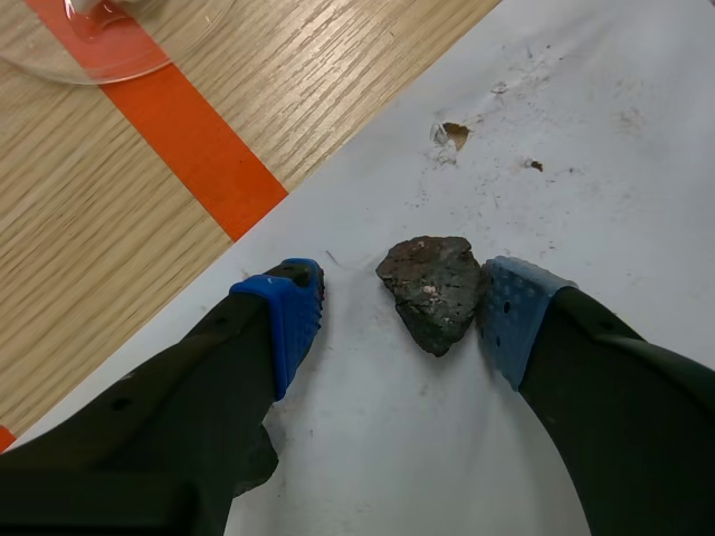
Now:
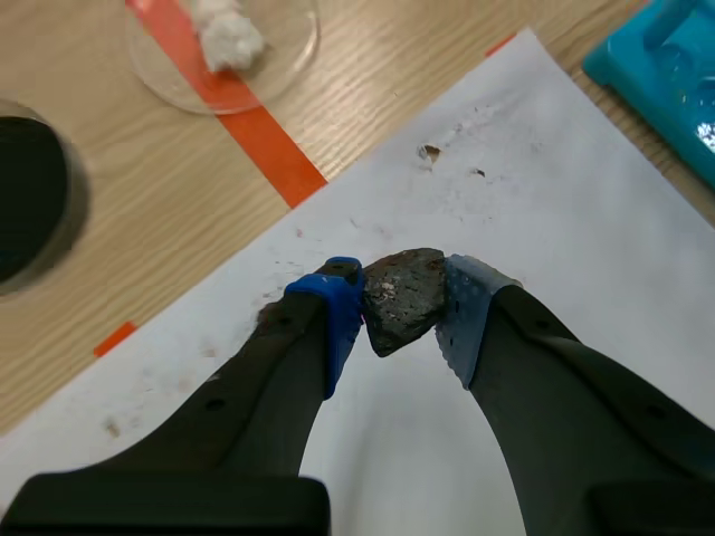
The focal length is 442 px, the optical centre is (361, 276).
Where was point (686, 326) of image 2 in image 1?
out of view
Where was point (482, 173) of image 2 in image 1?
[538, 166]
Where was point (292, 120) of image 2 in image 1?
[223, 86]
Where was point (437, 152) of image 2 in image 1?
[464, 133]
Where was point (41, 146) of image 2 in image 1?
out of view
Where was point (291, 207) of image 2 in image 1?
[231, 238]
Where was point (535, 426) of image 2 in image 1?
on the gripper
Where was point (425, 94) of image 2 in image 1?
[441, 30]
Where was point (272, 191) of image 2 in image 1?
[200, 212]
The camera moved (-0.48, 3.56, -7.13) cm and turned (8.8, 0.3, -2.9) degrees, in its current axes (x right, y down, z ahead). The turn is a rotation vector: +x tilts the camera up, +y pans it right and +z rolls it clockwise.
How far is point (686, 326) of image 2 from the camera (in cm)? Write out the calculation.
Same point in image 1: out of view, so can't triangulate
Estimated depth ≈ 17.6 cm
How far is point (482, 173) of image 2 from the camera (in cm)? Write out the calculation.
Same point in image 1: (538, 166)
Lens distortion: small
Without the rotation = (538, 166) rotated by (-8.8, -0.3, 2.9) degrees = (535, 245)
Disparity in y = 245 − 173 = 72 px
Pixels from centre = 245 − 276 = -31 px
Depth = (focal length × move down − pixels from centre × move ahead) / disparity = (442 × 3.56 − (-31) × (-7.13)) / 72 = (1573.52 − 221.03) / 72 = 1352.49 / 72 = 18.8 cm
